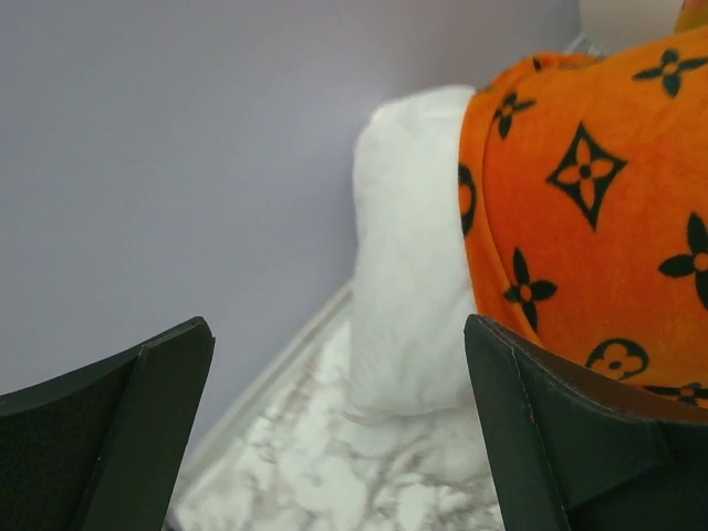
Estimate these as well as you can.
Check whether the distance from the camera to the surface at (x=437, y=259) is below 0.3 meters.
no
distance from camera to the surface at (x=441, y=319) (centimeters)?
The depth is 39.1 centimeters.
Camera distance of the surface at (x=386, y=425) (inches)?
21.9 inches, roughly.
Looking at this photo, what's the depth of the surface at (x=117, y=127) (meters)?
Looks like 0.383 meters.
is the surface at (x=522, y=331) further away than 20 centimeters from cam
yes
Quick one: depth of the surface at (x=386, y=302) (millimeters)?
The surface at (x=386, y=302) sits about 424 millimeters away.
